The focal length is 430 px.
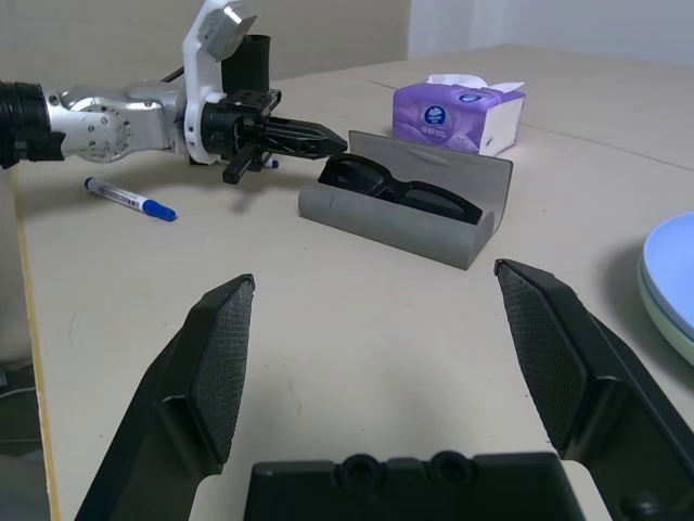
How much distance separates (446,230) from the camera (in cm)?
30.5

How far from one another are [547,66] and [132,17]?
92.3 centimetres

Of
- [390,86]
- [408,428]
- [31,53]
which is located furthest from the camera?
[31,53]

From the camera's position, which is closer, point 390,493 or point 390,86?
point 390,493

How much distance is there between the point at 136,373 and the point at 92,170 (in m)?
0.336

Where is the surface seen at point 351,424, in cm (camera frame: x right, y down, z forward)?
(0.5, 8.0, 20.6)

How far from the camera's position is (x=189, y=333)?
0.094m

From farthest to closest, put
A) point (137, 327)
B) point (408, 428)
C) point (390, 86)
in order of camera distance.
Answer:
point (390, 86)
point (137, 327)
point (408, 428)

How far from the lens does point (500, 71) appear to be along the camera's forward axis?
854 millimetres

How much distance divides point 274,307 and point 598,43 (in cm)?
111.5

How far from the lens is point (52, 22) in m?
0.892

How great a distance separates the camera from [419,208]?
0.332 metres

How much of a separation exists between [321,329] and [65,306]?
175 mm

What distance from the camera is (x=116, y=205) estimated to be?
1.329 ft

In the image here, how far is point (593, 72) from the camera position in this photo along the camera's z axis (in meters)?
0.836

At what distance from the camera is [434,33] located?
4.511 ft

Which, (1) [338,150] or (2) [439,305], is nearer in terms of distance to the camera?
(2) [439,305]

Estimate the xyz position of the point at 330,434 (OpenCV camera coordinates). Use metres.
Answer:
(-0.005, 0.083, 0.203)

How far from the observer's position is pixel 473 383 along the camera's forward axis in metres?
0.225

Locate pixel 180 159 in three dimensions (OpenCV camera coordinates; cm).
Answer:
(-18.9, -12.0, 50.1)

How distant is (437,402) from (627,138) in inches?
19.22

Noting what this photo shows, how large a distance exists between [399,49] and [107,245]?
4.239 ft

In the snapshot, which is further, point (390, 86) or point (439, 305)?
point (390, 86)
